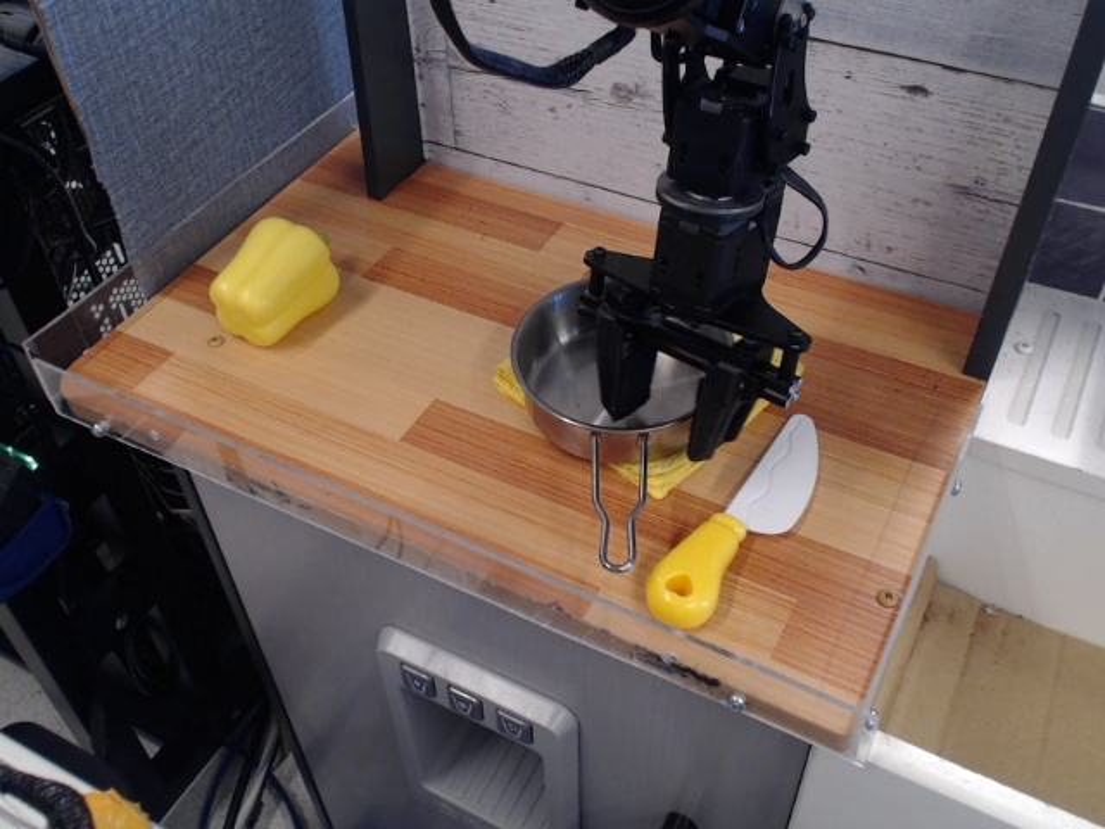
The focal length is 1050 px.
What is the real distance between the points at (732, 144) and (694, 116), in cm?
1.7
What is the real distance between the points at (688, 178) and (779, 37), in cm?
6.0
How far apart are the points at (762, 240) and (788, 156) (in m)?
0.038
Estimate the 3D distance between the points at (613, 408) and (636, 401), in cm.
1.7
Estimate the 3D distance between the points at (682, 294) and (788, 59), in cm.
9.5
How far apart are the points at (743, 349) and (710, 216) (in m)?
0.057
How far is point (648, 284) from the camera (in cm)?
41.7
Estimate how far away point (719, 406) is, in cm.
40.8
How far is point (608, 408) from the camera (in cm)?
45.0
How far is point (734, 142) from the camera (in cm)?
36.2
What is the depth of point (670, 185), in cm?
38.4
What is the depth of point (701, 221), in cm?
38.2
